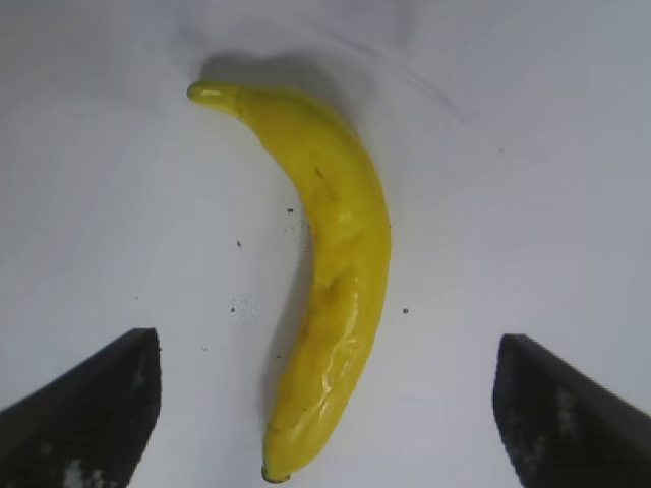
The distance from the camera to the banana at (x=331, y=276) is 20.9 centimetres.
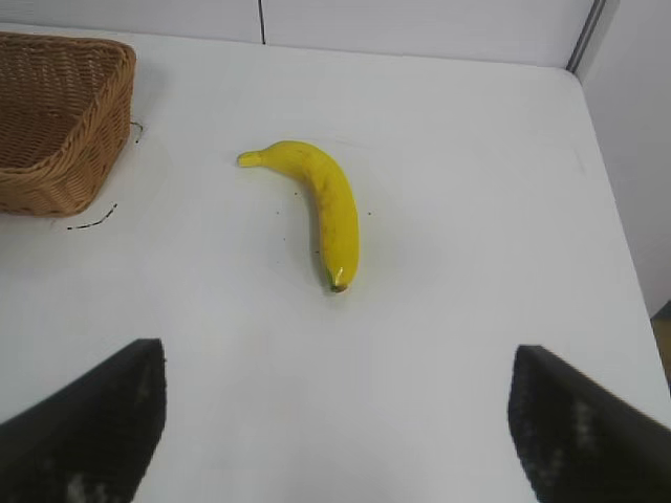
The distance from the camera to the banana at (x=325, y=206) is 46.8 centimetres.
